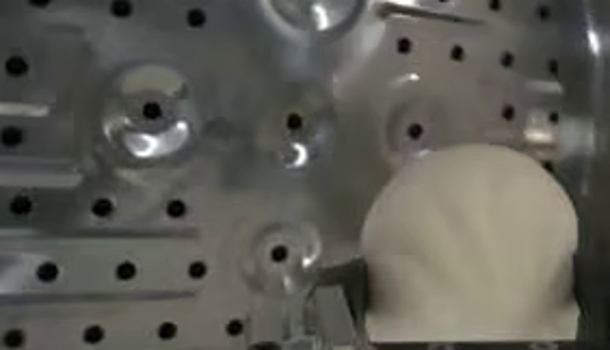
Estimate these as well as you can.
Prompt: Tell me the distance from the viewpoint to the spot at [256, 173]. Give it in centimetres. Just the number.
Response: 27.9

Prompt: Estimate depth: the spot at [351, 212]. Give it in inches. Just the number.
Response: 11.5

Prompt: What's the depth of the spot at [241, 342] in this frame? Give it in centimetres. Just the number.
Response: 29.2

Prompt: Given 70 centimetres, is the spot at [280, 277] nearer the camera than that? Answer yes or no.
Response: Yes

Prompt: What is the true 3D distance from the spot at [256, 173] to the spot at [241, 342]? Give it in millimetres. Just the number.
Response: 67

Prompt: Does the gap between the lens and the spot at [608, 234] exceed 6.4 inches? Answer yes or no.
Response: Yes

